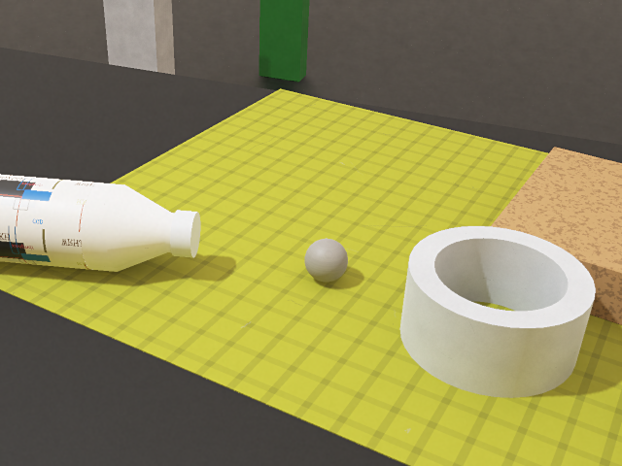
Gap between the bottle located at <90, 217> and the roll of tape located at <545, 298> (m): 0.14
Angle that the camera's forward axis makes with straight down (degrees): 59
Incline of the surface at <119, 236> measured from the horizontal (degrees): 72
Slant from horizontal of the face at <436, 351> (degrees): 90
